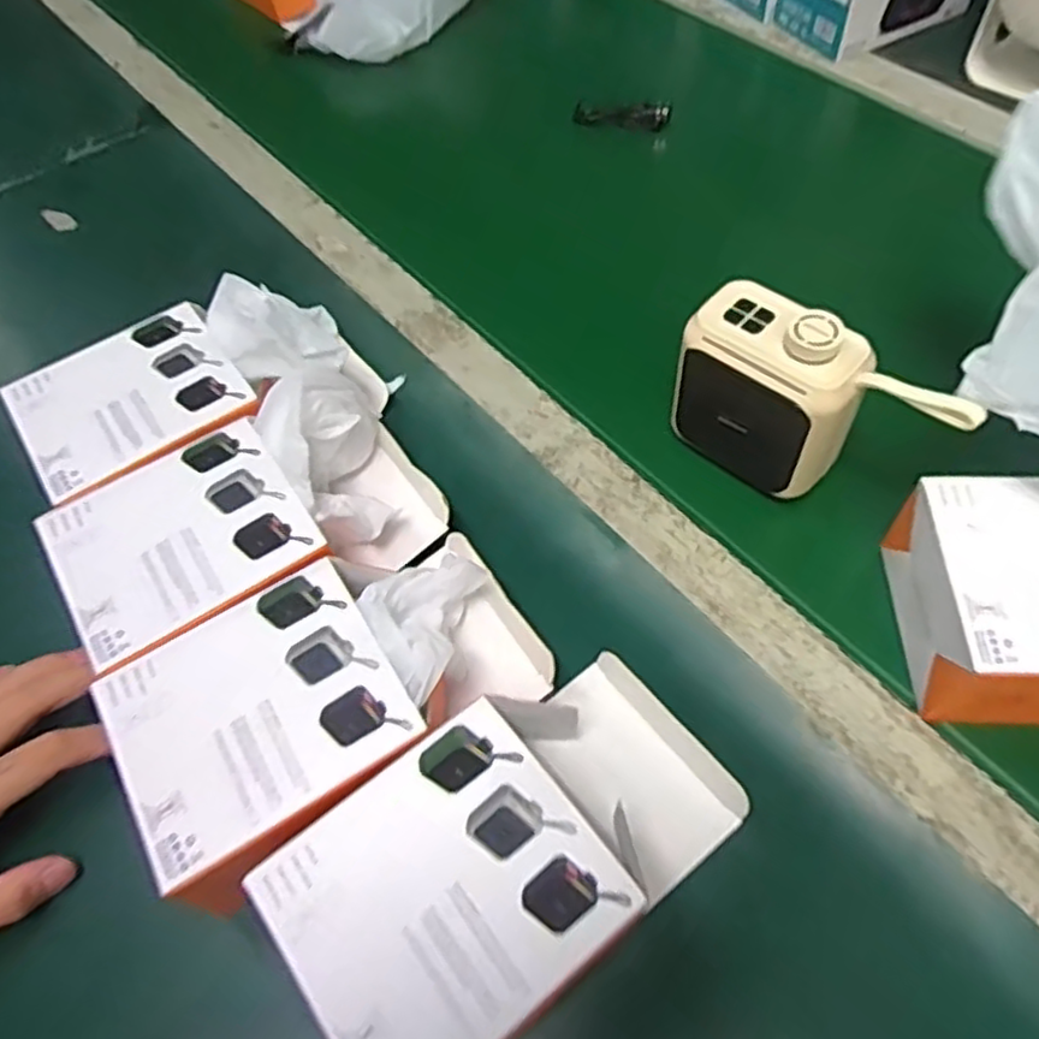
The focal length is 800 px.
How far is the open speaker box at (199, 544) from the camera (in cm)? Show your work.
Edge pixels: (65, 605), (294, 489)
Physical size: about 12.7 cm
Size in pixels = sqrt((294 - 65)^2 + (605 - 489)^2) = 257 px
Distance = focal length * physical size / size in pixels = 800 * 12.7 / 257 = 39.5 cm
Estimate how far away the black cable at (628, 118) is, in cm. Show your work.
Edge pixels: (572, 117), (672, 117)
Physical size: about 7.9 cm
Size in pixels = 672 - 572 = 100 px
Distance = focal length * physical size / size in pixels = 800 * 7.9 / 100 = 63.2 cm
